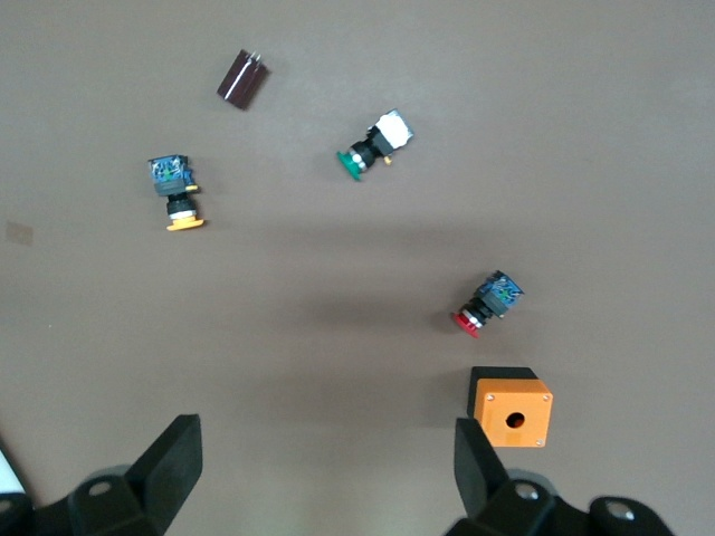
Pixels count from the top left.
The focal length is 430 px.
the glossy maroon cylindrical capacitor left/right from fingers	11 centimetres to the left
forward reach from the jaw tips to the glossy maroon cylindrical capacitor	30 centimetres
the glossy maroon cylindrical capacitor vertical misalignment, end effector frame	22 centimetres up
